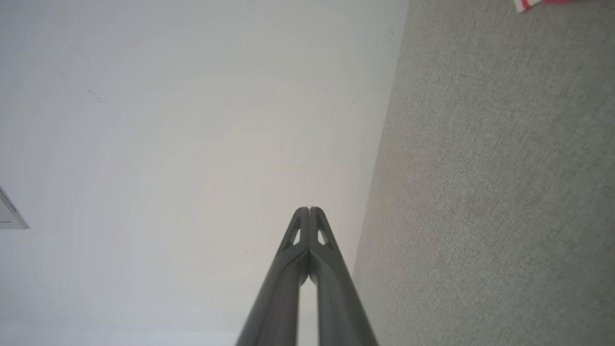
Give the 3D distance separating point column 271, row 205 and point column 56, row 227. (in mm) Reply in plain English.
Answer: Roughly 515 mm.
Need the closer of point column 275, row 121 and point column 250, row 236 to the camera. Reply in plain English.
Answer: Point column 275, row 121 is closest.
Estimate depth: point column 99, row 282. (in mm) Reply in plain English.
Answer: The camera is 610 mm from point column 99, row 282.
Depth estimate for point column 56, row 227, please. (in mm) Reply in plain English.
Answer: Somewhere near 538 mm.
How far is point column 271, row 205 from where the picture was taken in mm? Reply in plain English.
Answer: Roughly 558 mm.
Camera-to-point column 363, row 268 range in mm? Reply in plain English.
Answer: It's 416 mm away.
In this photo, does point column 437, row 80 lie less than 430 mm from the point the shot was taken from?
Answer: Yes
